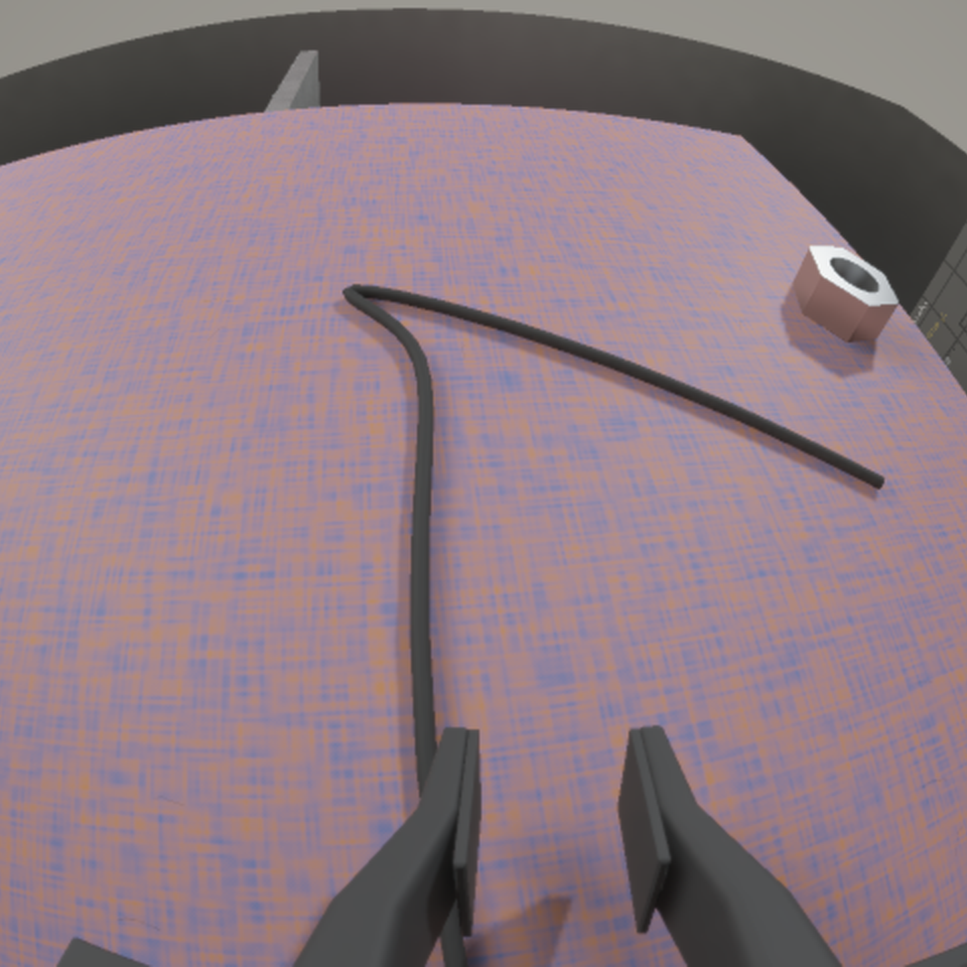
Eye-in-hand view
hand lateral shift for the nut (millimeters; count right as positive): 121
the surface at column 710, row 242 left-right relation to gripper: right
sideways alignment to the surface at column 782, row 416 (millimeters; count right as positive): 79
